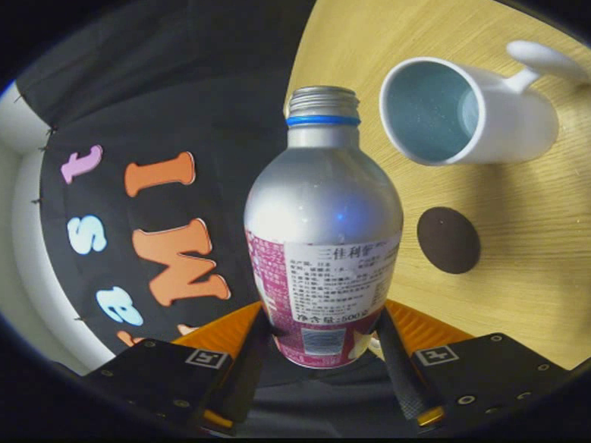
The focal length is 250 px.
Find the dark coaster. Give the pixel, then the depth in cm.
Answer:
[449,240], 18.6 cm

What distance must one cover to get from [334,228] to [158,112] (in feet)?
2.234

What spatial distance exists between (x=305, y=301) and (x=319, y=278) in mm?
15

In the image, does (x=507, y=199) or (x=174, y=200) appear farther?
(x=174, y=200)

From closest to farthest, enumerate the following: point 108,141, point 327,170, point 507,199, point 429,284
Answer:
1. point 327,170
2. point 507,199
3. point 429,284
4. point 108,141

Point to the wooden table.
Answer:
(581, 237)

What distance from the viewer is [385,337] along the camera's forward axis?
103 millimetres

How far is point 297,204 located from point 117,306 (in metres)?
0.800

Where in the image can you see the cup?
[467, 111]

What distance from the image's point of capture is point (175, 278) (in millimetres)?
605

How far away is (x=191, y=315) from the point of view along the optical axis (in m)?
0.628

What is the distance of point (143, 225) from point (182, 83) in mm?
448

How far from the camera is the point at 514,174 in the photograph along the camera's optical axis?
4.24 inches

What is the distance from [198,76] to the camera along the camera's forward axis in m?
0.524

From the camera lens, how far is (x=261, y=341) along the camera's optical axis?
0.360 feet

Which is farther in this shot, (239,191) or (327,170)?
(239,191)

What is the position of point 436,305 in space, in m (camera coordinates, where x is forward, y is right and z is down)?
(0.224, 0.151, 0.106)

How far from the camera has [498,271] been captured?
5.45 inches

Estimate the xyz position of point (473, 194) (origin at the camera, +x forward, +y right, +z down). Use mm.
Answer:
(148, 130, -22)

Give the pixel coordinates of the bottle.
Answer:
(323, 237)

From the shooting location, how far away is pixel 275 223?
82 millimetres
